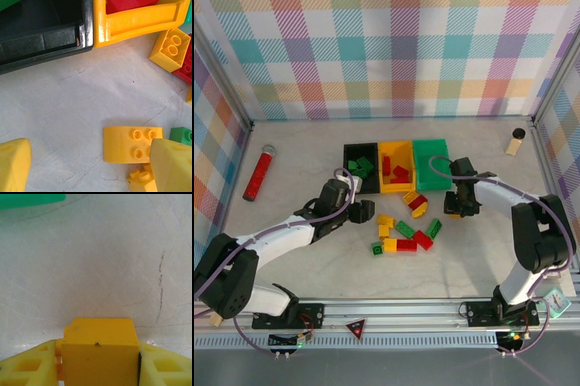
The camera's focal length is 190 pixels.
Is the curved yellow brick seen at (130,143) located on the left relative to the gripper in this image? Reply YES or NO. NO.
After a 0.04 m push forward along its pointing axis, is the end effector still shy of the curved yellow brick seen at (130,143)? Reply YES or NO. YES.
